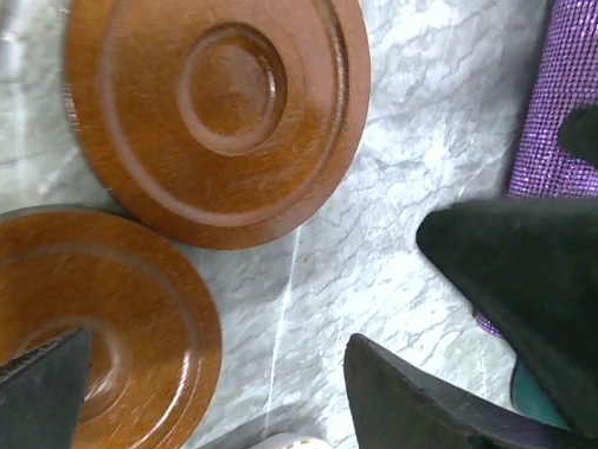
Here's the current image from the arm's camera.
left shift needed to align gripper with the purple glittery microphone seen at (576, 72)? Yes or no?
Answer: no
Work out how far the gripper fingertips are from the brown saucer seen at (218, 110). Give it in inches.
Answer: The fingertips are 3.0 inches from the brown saucer seen at (218, 110).
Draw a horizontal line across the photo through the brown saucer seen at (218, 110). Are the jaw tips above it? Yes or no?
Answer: No.
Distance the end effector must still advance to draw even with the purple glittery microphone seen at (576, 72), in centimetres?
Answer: Estimated 12.0 centimetres.
